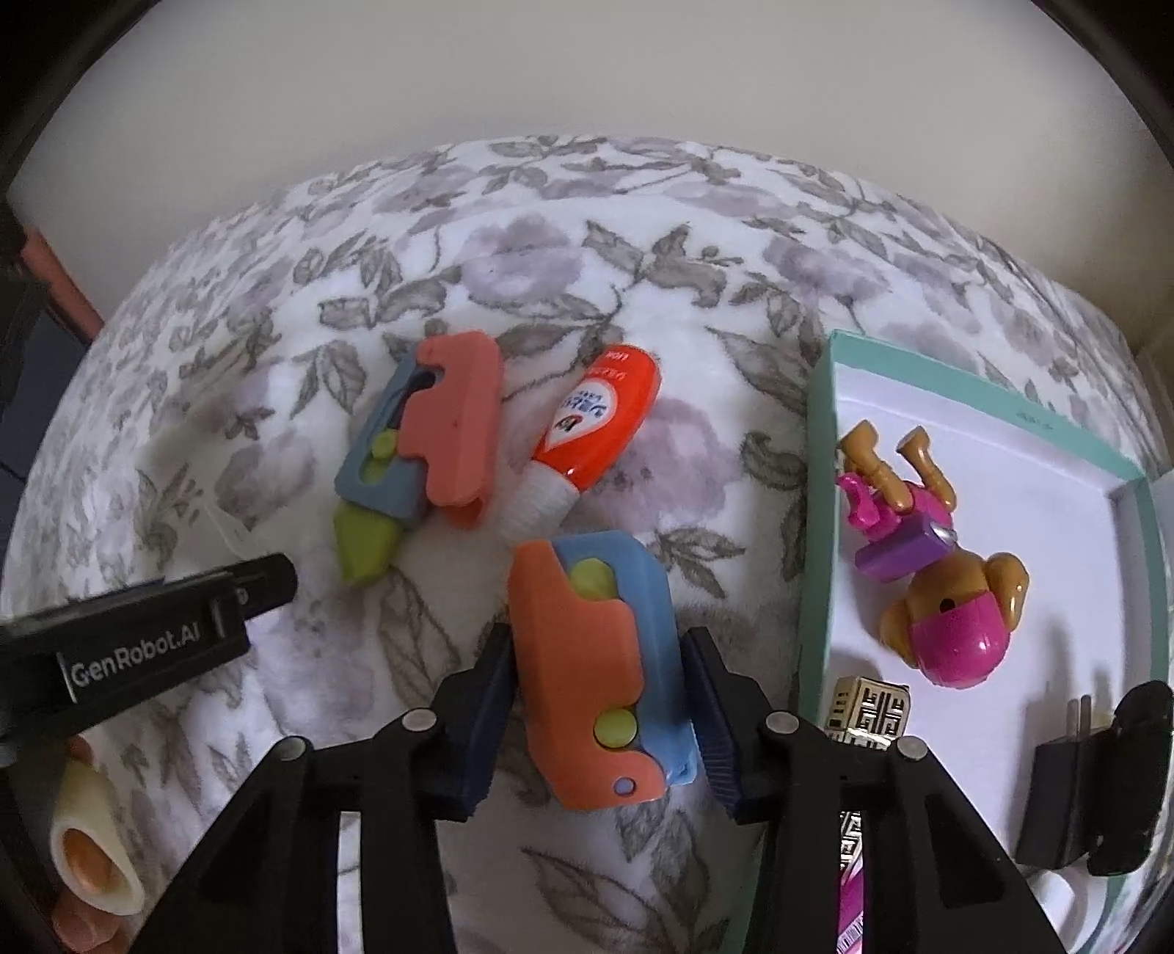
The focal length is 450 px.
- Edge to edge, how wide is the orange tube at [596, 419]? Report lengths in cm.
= 2.2
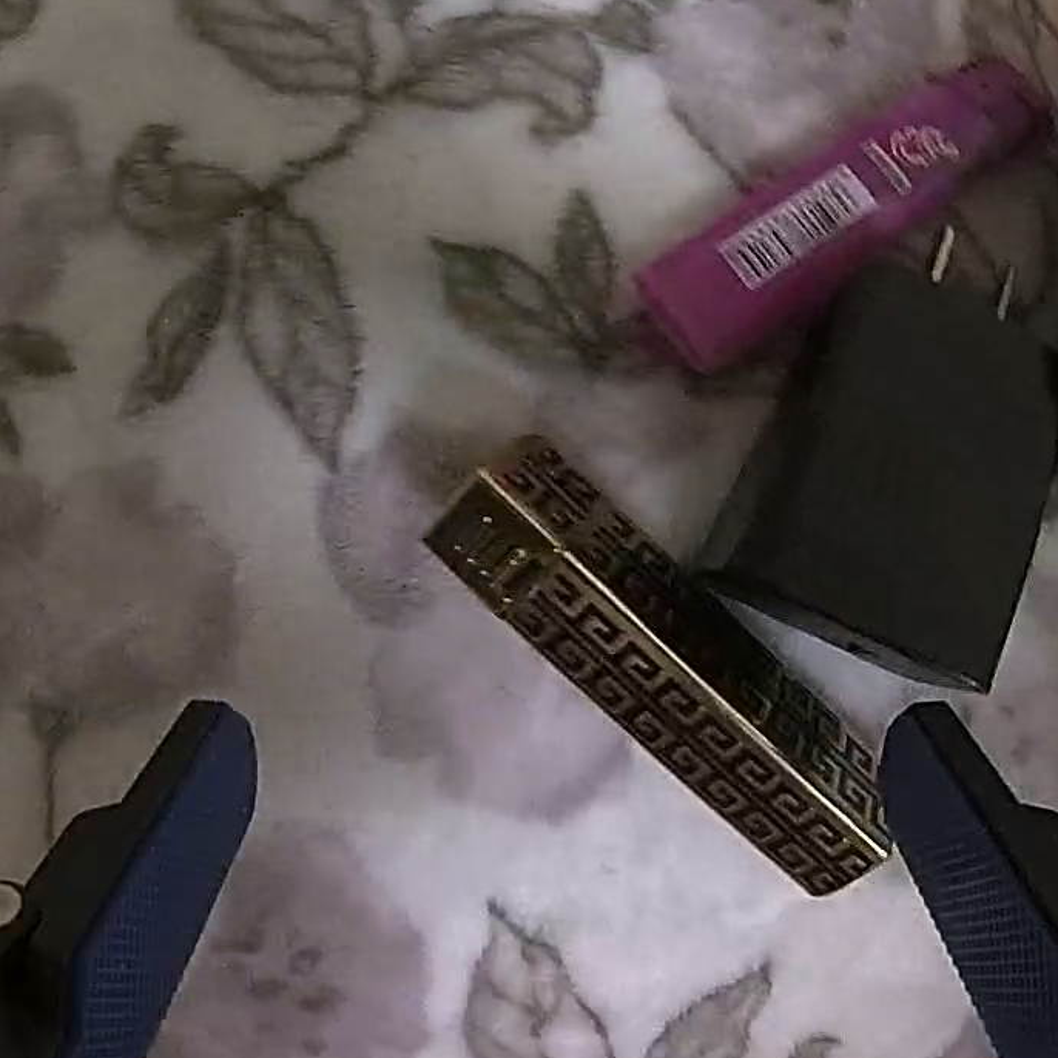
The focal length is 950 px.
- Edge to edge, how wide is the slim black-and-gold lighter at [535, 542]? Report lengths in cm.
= 2.3
